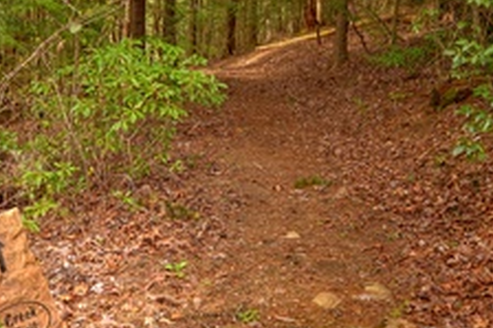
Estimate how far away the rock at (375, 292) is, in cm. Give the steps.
Endpoints: (363, 289), (391, 294)
True size ≈ 26.4 cm
Size in the image = √((391 − 363)² + (294 − 289)²) = 28 px
Focal length ≈ 540 px
Depth = focal length × true size ÷ size in the image = 540 × 26.4 ÷ 28 = 509.1 cm
